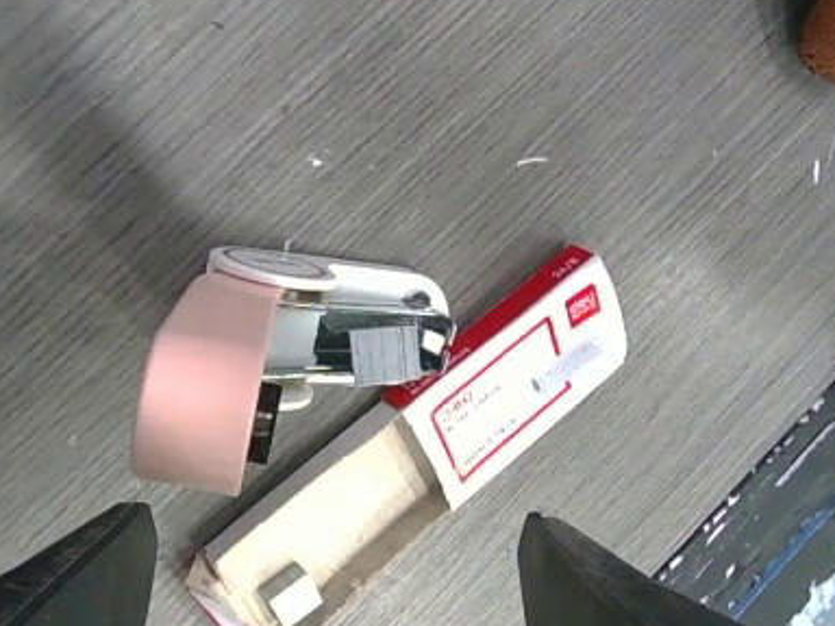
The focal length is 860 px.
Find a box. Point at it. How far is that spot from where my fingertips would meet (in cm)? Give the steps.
Where the fingertips would meet: at (333, 522), depth ≈ 14.9 cm
Box: at (305, 551), depth ≈ 21.9 cm
Forward = object depth - fingertip depth = 21.9 - 14.9 = 7.0 cm
Right of the fingertips ≈ -0.8 cm
Down from the fingertips ≈ 1.5 cm
Straight-line distance = √(forward² + right² + down²) = √(7.0² + (-0.8)² + 1.5²) = 7.2 cm
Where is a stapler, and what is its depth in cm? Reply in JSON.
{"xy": [377, 329], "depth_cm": 18.5}
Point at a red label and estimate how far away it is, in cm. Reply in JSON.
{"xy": [586, 303], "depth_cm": 22.4}
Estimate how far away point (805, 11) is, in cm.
24.2
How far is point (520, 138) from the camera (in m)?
0.21
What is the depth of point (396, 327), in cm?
18.9
